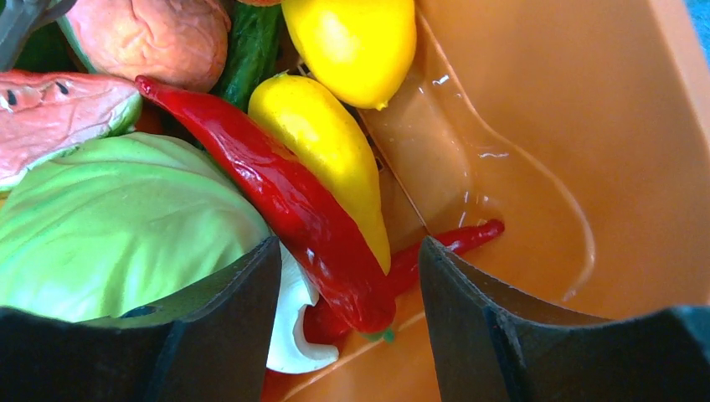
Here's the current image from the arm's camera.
**From the camera's view, to catch the green cabbage @ column 126, row 218 before it topples sideways into the red chili pepper @ column 326, row 328, put the support on its right or left side?
A: left
B: right**
B

**Passing an item from the spot of the red chili pepper @ column 326, row 328 to the spot of the green cabbage @ column 126, row 218, which image direction does it move: left or right?
A: right
B: left**
B

**A laser rangefinder at the camera fires one pulse that strikes both the red chili pepper @ column 326, row 328 and the green cabbage @ column 126, row 218. Does the reflection off the red chili pepper @ column 326, row 328 come back earlier?
A: yes
B: no**
B

**With a depth crop keeping only points farther than some threshold, which of the green cabbage @ column 126, row 218 or the red chili pepper @ column 326, row 328 could be kept while the other is removed?
A: the red chili pepper
B: the green cabbage**
A

**For the part of the orange bin @ column 541, row 130 to be kept by the crop, which half of the frame should be trimmed off, left or right?
A: right
B: left**
B

